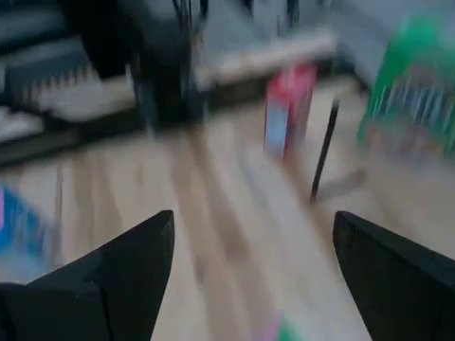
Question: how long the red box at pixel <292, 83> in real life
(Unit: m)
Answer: around 0.148 m

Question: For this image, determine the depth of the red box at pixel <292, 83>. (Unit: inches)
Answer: around 17.3 in

